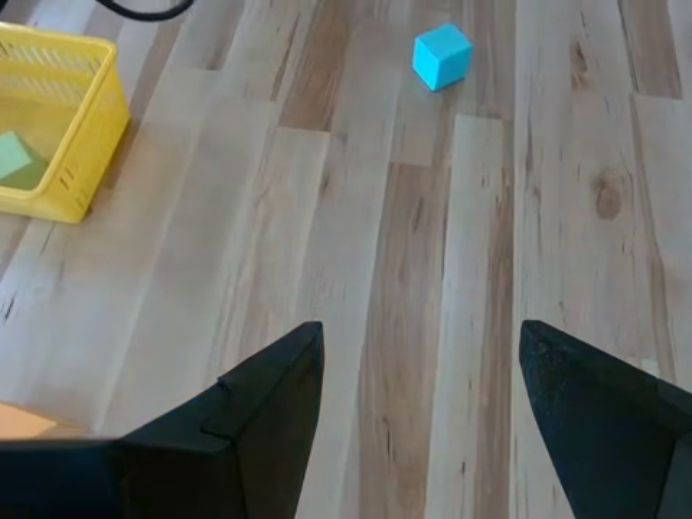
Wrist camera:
Query: left or right: which way should the cube at 6,165 move to be centred horizontally in the shot?
Result: right
Query: If you use the cube at 6,165 as a reference, is the block at 443,52 on the left or the right in the photo?
Result: right
Query: On the screen, which way vertically is the cube at 6,165 from the block at 443,52? Up or down?
Result: down
